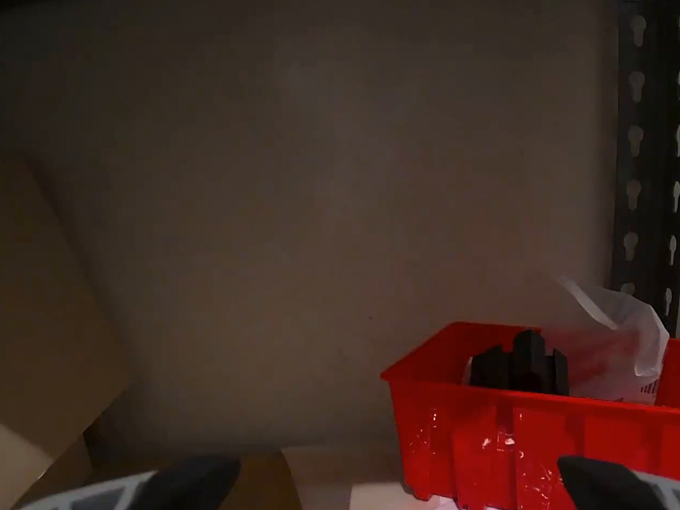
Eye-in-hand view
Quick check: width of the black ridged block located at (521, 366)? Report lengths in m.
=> 0.03
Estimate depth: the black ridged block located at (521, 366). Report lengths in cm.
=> 24
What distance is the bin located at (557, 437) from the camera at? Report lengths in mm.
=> 230
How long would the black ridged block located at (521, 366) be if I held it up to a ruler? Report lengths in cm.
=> 5
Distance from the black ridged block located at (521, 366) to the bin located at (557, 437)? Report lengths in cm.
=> 4
